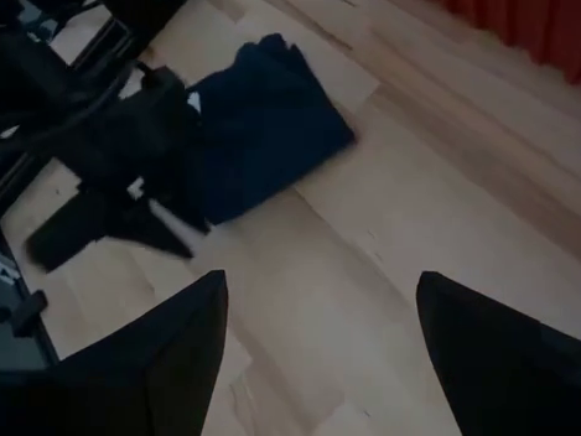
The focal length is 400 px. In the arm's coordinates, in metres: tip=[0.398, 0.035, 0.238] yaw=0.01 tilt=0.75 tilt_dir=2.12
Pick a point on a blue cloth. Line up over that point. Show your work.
Blue cloth: pixel (276, 130)
Spot straight below the gripper: (430, 310)
Error right in the image ≈ -0.137 m
Error up in the image ≈ 0.186 m
Image right, in the arm's axes = (cos(yaw), sin(yaw)) = (cos(0.01), sin(0.01)) = (1.000, 0.010)
Image up, in the arm's axes = (-sin(yaw), cos(yaw)) = (-0.010, 1.000)
Move = error right × image right + error up × image up = -0.137 × (1.000, 0.010) + 0.186 × (-0.010, 1.000) = (-0.139, 0.185) m
Goal = tip + move = (0.398, 0.035) + (-0.139, 0.185) = (0.259, 0.220) m
Length of the move = √((-0.139)² + 0.185²) = 0.231 m
Lined up before the move (within 0.02 m)? 0.231 ≥ 0.02, so no
